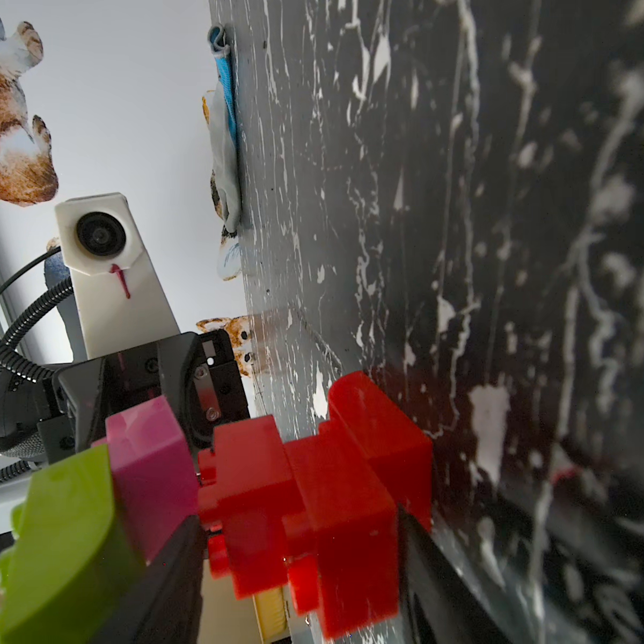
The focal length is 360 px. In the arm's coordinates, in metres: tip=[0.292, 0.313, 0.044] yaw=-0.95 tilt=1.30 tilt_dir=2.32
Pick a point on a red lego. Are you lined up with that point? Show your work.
Red lego: pixel (301, 502)
Where the gripper would land if lowered vertically: (305, 533)
Error right in the picture ~ 0.000 m
Error up in the picture ~ 0.014 m
Picture right, in the arm's axes = (cos(yaw), sin(yaw)) = (cos(-0.95), sin(-0.95)) = (0.582, -0.813)
Picture up, in the arm's axes = (-sin(yaw), cos(yaw)) = (0.813, 0.582)
Move = error right * picture right + error up * picture up = 0.000 * (0.582, -0.813) + 0.014 * (0.813, 0.582) = (0.011, 0.008) m
Target = tip + move = (0.292, 0.313) + (0.011, 0.008) = (0.303, 0.321) m
Distance to move = sqrt(0.011**2 + 0.008**2) = 0.014 m
Lined up (within 0.02 m)? 0.014 < 0.02, so yes
